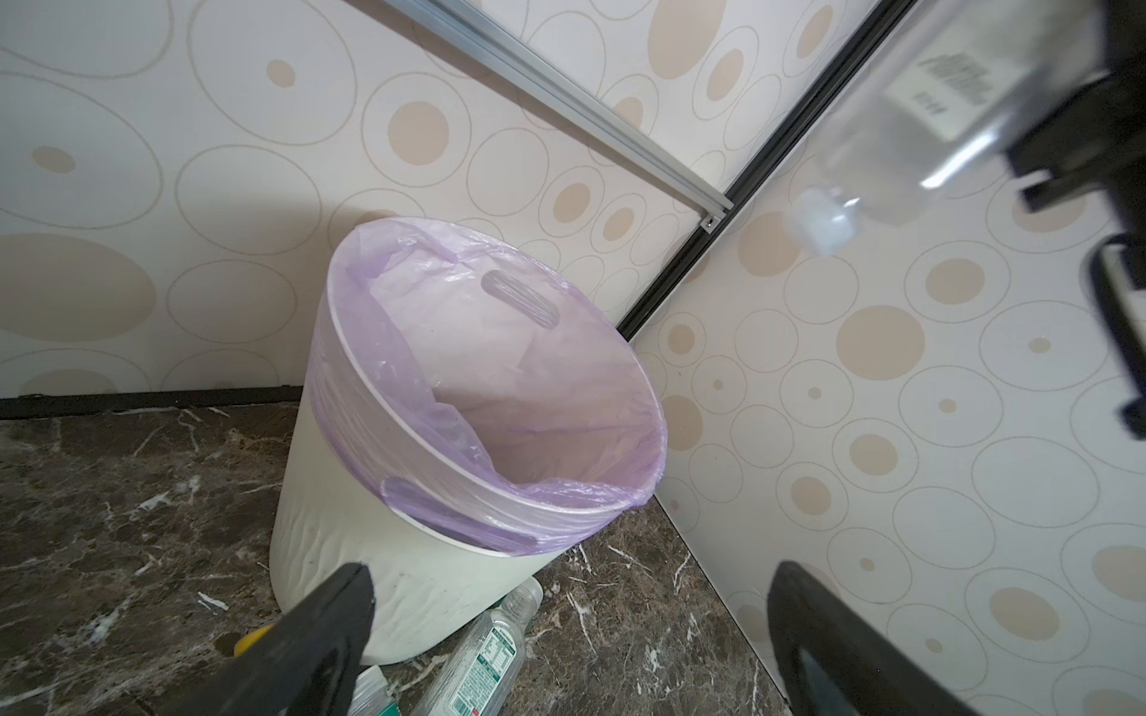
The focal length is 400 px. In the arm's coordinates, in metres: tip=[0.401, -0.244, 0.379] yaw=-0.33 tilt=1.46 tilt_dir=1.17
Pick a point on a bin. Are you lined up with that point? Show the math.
Bin: at (347, 496)
Where the gripper would land if lowered straight down: below the picture
Offset right in the picture ≈ -0.052 m
Offset up in the picture ≈ 0.099 m
Picture right, in the arm's axes = (cos(yaw), sin(yaw)) = (cos(-0.33), sin(-0.33)) = (0.946, -0.324)
Picture up, in the arm's axes = (-sin(yaw), cos(yaw)) = (0.324, 0.946)
Move = offset right × picture right + offset up × picture up = -0.052 × (0.946, -0.324) + 0.099 × (0.324, 0.946) = (-0.017, 0.111) m
Target = tip + move = (0.401, -0.244) + (-0.017, 0.111) = (0.384, -0.133) m
Distance to move = √((-0.017)² + 0.111²) = 0.112 m
Lined up (within 0.02 m)? 0.112 ≥ 0.02, so no
